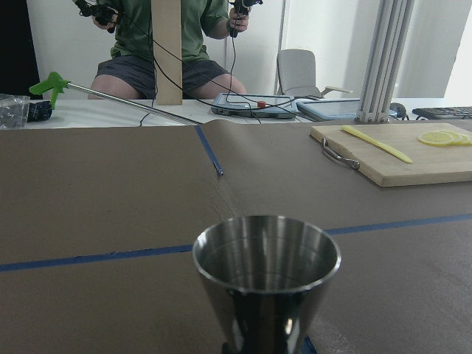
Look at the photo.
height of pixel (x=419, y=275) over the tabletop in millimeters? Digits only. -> 0
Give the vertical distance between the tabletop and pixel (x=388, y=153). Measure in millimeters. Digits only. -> 18
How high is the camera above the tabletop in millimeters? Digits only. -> 206
